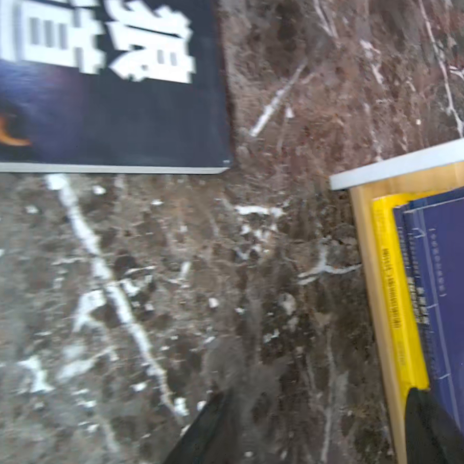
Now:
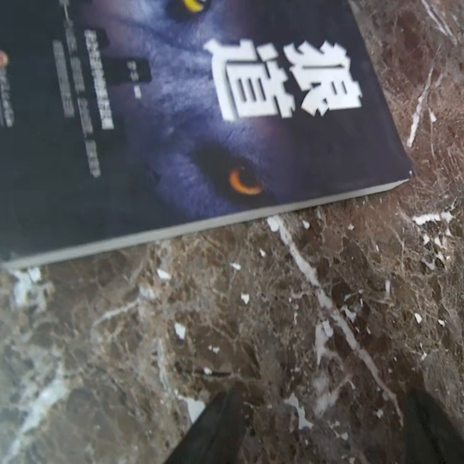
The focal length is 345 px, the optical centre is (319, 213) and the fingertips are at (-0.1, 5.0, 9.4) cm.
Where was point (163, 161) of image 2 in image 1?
out of view
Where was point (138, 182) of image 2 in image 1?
out of view
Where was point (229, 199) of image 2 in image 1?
out of view
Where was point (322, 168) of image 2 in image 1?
[118, 136]
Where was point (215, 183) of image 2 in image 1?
out of view
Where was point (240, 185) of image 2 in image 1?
[2, 133]
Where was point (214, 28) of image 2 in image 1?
out of view
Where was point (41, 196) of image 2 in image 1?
out of view
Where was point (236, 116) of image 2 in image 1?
[18, 57]
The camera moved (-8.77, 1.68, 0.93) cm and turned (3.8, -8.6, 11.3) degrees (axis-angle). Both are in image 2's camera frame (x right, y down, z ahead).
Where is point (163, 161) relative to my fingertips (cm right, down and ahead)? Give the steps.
In image 1: out of view, so can't triangulate
Depth: about 16.4 cm
Right of the camera: about -7.4 cm
Down from the camera: about -2.3 cm
Offset = (right, down, depth) - fingertips = (-7.4, -2.3, 16.4) - (-0.1, 5.0, 9.4) = (-7.3, -7.3, 7.0) cm
Would closing now pinch that exact spot? no
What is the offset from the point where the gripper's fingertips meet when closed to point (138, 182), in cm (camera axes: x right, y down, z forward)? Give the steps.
In image 1: out of view, so can't triangulate
Depth: about 15.7 cm
Right of the camera = (x - centre x) * depth / focal length = (138 - 319) * 15.7 / 345 = -8.2 cm
Down from the camera = (y - centre y) * depth / focal length = (182 - 213) * 15.7 / 345 = -1.4 cm
Offset = (right, down, depth) - fingertips = (-8.2, -1.4, 15.7) - (-0.1, 5.0, 9.4) = (-8.1, -6.4, 6.3) cm
Would closing now pinch that exact spot? no
